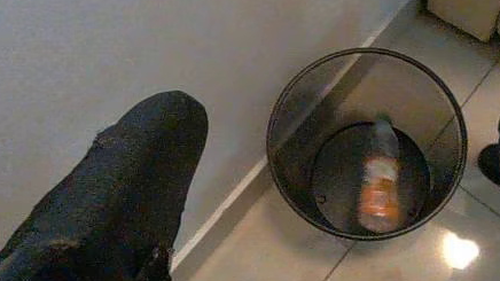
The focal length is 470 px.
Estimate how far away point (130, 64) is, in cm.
39.4
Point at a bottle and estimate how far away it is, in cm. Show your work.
Position in the image: (379, 197)
Edge pixels: (364, 174), (397, 174)
Size in pixels = 397 − 364 = 33 px
True size ≈ 5.5 cm
Distance = focal length × true size ÷ size in pixels = 470 × 5.5 ÷ 33 = 78.3 cm
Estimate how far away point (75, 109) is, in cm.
37.2
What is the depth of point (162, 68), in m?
0.430
